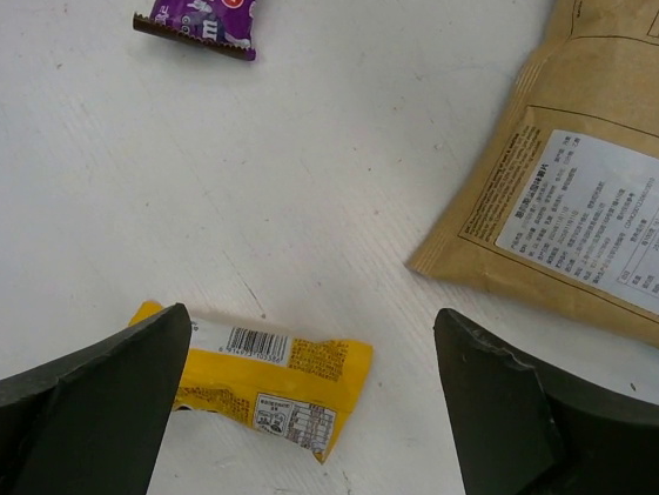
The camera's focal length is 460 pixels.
depth to the yellow packet @ (266, 373) ... 21.8cm
the pouch @ (589, 202) depth from viewpoint ... 20.0cm
pixel (60, 258) distance from viewpoint ... 25.7cm
pixel (522, 383) z-depth ... 8.5cm
pixel (119, 459) z distance from camera ... 10.0cm
pixel (410, 273) ↔ pixel (135, 203) distance ... 15.7cm
